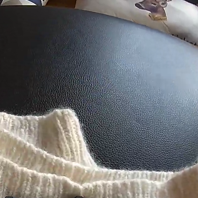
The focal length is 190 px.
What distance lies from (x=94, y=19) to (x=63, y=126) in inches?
8.49

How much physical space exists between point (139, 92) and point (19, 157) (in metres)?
0.139

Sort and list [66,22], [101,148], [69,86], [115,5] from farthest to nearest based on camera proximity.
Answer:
[115,5] > [66,22] > [69,86] > [101,148]

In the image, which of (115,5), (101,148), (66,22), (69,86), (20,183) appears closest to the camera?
(20,183)

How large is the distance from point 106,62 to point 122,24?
0.110 meters

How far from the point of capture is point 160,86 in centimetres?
21.4

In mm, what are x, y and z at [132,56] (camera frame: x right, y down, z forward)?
(45, -55, 239)

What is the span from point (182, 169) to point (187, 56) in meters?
0.187

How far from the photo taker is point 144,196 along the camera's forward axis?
0.346 ft

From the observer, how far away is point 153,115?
18.6cm

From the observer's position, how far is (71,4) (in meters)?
0.670

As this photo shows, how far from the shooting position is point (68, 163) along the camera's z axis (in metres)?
0.115

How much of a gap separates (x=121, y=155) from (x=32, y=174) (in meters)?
0.076

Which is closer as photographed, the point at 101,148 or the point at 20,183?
the point at 20,183

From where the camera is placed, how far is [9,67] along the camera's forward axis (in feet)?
0.643

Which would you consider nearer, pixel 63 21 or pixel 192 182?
pixel 192 182

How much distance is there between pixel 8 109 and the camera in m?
0.161

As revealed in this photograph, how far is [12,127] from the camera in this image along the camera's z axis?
130 millimetres

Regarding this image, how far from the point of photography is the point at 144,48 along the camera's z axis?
0.257 metres

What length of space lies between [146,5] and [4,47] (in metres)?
0.488

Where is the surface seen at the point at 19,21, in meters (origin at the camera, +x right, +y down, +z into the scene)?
(-0.112, -0.128, 0.264)

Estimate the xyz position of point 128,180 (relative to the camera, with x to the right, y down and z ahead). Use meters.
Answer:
(0.021, 0.050, 0.114)
